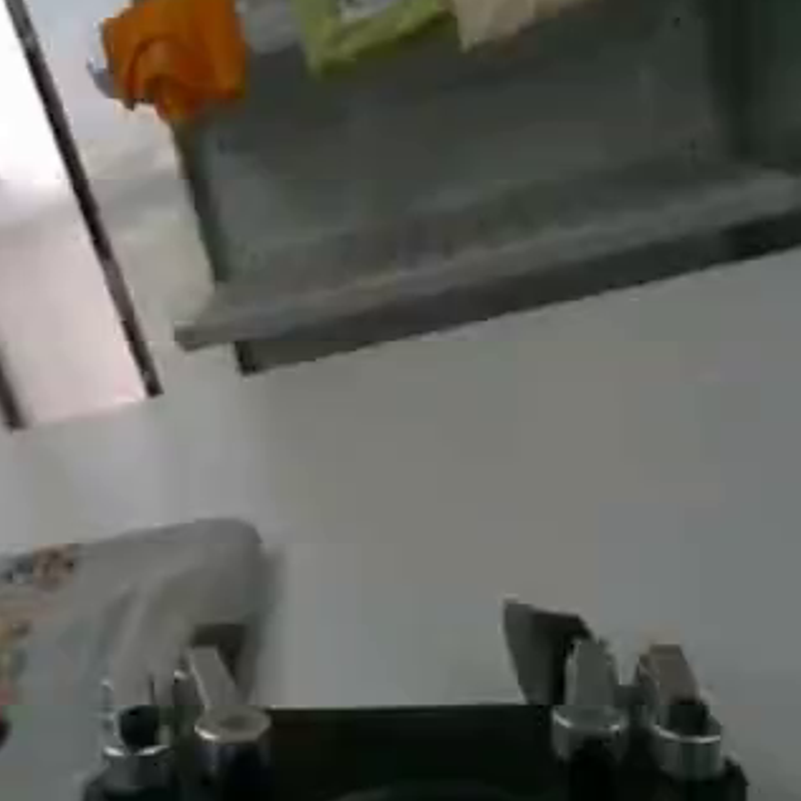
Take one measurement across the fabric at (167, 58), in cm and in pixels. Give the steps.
Real size: about 18.7 cm
Endpoints: (110, 72), (242, 40)
Size in pixels = sqrt((242 - 110)^2 + (72 - 40)^2) = 136 px
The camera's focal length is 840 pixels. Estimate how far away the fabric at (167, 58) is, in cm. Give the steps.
Depth = focal length * real size / size in pixels = 840 * 18.7 / 136 = 115.5 cm
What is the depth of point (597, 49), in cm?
137.1
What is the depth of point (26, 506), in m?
0.546
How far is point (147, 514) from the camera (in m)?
0.484
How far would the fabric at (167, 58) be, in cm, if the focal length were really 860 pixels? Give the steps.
Depth = focal length * real size / size in pixels = 860 * 18.7 / 136 = 118.2 cm
